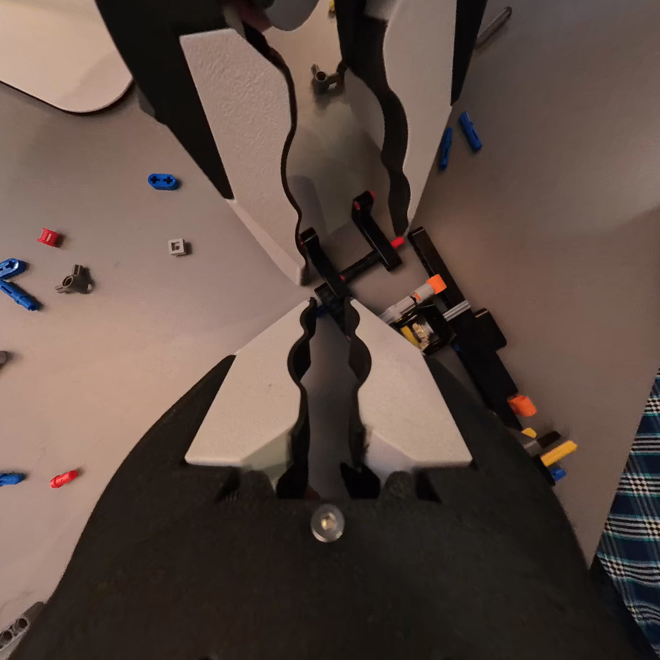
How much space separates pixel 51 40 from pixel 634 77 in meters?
0.362

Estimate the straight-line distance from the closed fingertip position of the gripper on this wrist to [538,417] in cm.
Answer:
13.3

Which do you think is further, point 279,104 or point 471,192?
point 471,192

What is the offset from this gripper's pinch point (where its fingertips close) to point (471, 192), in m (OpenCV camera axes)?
(0.085, -0.068, 0.016)

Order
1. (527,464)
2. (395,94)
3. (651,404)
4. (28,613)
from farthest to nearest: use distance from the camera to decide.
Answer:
(651,404)
(28,613)
(395,94)
(527,464)

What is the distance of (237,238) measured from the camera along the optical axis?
0.528 feet

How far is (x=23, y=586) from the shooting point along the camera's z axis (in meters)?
0.139

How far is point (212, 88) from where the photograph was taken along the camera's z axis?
0.243 ft

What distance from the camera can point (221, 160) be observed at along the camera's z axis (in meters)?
0.088

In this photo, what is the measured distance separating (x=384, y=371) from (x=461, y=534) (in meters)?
0.046

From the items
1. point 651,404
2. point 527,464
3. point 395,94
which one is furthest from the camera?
point 651,404

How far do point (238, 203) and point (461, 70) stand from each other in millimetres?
89

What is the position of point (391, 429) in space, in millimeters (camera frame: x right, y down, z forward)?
(15, 25, 70)

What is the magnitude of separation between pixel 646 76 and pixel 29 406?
16.46 inches

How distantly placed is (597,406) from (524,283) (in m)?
0.080

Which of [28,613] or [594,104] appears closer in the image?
[28,613]

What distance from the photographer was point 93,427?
0.148m

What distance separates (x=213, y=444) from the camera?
2.62 inches

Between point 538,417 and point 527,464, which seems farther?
point 538,417

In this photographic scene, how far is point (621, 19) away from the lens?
18.1 cm

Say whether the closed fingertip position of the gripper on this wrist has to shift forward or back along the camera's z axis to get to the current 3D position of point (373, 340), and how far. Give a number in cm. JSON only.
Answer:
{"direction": "back", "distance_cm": 5.0}

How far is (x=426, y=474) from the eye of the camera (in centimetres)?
6.1

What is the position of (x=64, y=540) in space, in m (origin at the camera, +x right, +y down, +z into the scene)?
(-0.136, 0.108, 0.142)

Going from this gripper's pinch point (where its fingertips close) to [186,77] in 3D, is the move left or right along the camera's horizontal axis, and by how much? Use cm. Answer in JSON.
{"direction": "left", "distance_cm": 3.7}

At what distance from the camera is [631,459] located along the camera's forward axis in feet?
0.510

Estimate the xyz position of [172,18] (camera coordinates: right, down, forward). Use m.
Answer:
(-0.036, -0.071, 0.063)

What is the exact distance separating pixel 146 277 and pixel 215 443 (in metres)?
0.131
